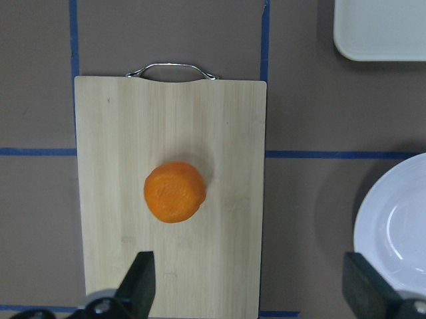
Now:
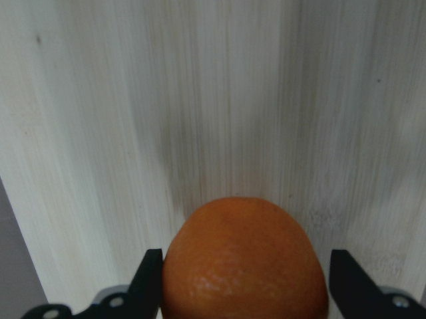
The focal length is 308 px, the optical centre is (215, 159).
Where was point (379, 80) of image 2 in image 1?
[228, 122]
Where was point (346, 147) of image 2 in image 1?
[220, 145]
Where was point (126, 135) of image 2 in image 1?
[140, 136]
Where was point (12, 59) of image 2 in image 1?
[104, 106]
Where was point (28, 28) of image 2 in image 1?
[113, 96]
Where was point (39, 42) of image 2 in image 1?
[115, 101]
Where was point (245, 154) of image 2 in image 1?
[184, 146]
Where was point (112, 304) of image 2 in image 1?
on the gripper
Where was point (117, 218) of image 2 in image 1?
[130, 173]
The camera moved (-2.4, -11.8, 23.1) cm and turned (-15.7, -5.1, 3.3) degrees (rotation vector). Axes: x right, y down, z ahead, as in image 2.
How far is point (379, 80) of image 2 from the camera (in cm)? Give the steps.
Match in image 1: (228, 122)
Lens distortion: small
With the camera's turn undone = (228, 122) rotated by (15.7, 5.1, -3.3) degrees = (253, 29)
Disparity in x = 253 - 379 = -126 px
Pixels from centre = 253 - 215 = 38 px
Depth = (focal length * move right - pixels from centre * move ahead) / disparity = (308 * (-2.4) - 38 * 23.1) / (-126) = (-739.2 - 877.8) / (-126) = -1617 / (-126) = 12.8 cm
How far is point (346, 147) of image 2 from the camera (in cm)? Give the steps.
Match in image 1: (220, 145)
Lens distortion: small
With the camera's turn undone = (220, 145) rotated by (15.7, 5.1, -3.3) degrees = (245, 56)
Disparity in x = 245 - 346 = -101 px
Pixels from centre = 245 - 215 = 30 px
Depth = (focal length * move right - pixels from centre * move ahead) / disparity = (308 * (-2.4) - 30 * 23.1) / (-101) = (-739.2 - 693) / (-101) = -1432.2 / (-101) = 14.2 cm
